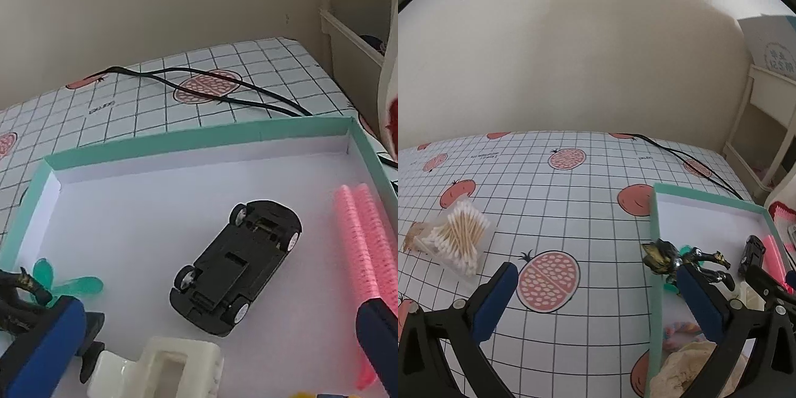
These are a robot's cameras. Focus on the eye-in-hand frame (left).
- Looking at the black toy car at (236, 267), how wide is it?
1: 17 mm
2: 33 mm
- 2
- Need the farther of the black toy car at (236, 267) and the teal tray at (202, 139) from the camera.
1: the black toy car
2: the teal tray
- 2
